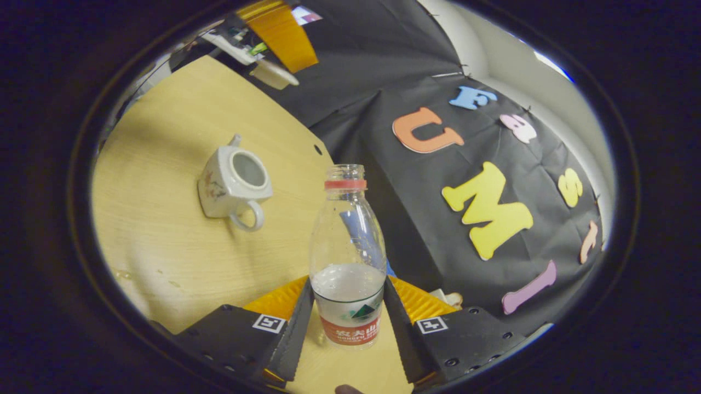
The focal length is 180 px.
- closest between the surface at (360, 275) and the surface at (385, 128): The surface at (360, 275).
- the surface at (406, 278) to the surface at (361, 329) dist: 584 mm.
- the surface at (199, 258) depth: 110 mm.
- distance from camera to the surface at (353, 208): 117 mm.
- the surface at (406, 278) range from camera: 631 mm.
